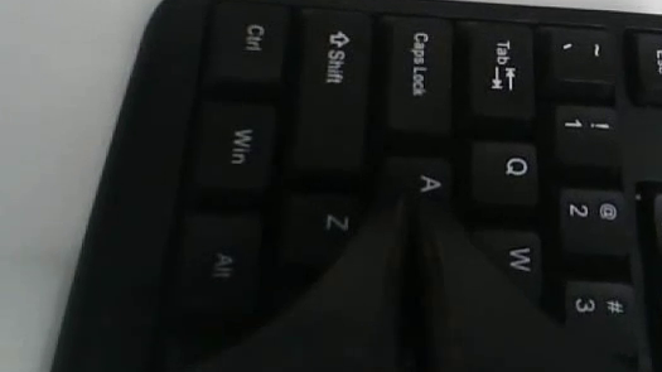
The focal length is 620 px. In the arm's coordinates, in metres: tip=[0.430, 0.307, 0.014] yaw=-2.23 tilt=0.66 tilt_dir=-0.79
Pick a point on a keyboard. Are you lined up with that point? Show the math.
Keyboard: at (575, 131)
Spot straight below the gripper: (395, 276)
Offset right in the picture ~ 0.038 m
Offset up in the picture ~ 0.031 m
Picture right, in the arm's axes = (cos(yaw), sin(yaw)) = (cos(-2.23), sin(-2.23)) = (-0.612, -0.790)
Picture up, in the arm's axes = (-sin(yaw), cos(yaw)) = (0.790, -0.612)
Move = offset right * picture right + offset up * picture up = 0.038 * (-0.612, -0.790) + 0.031 * (0.790, -0.612) = (0.001, -0.049) m
Goal = tip + move = (0.430, 0.307) + (0.001, -0.049) = (0.431, 0.258) m
Length of the move = sqrt(0.001**2 + (-0.049)**2) = 0.049 m
Lined up (within 0.02 m)? 0.049 >= 0.02, so no
